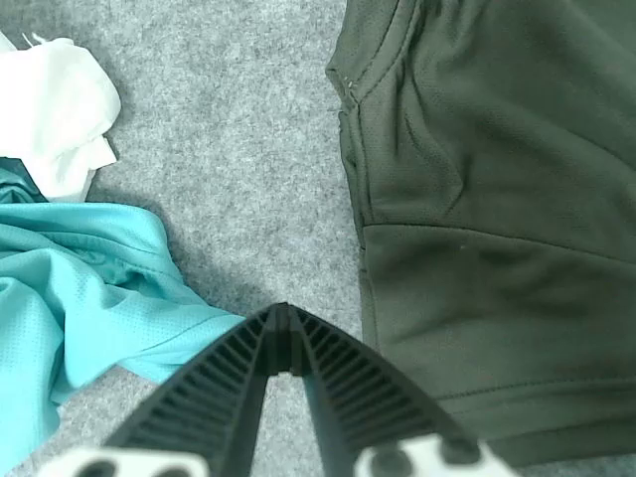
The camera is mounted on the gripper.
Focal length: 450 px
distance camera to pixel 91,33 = 209 mm
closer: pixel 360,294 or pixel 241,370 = Pixel 241,370
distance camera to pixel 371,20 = 192 mm
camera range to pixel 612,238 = 181 mm
